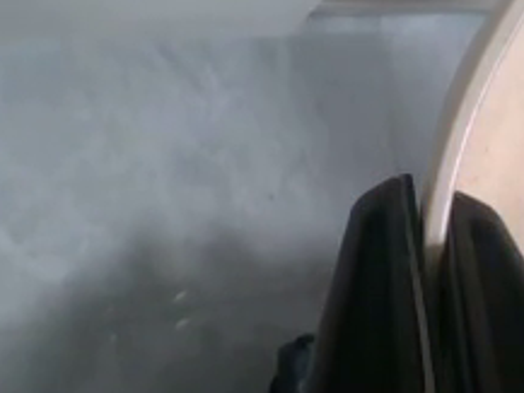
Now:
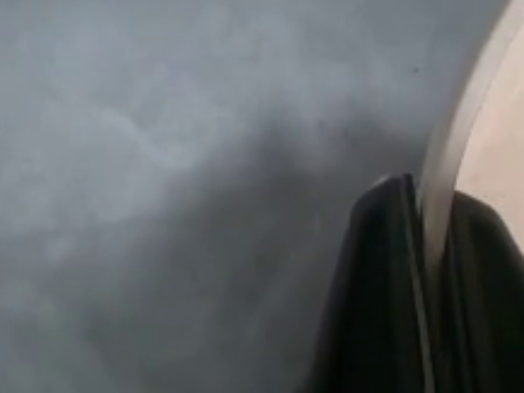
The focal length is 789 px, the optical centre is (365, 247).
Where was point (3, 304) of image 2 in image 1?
out of view
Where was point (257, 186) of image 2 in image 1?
[126, 297]
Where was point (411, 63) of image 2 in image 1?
[268, 190]
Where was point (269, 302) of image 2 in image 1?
out of view
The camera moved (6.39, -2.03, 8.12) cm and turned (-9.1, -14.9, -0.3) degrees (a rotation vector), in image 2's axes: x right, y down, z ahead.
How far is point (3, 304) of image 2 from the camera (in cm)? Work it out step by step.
In image 1: out of view, so can't triangulate
Depth by eye ≈ 65.9 cm
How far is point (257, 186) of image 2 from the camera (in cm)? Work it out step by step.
In image 1: (126, 297)
Lens distortion: small
Without the rotation = (126, 297) rotated by (9.1, 14.9, 0.3) degrees = (338, 171)
Disparity in x = 338 - 257 = 81 px
Pixels from centre = 338 - 365 = -27 px
Depth = (focal length * move right - pixels from centre * move ahead) / disparity = (789 * 6.39 - (-27) * 8.12) / 81 = (5041.71 - (-219.24)) / 81 = 5260.95 / 81 = 65.0 cm
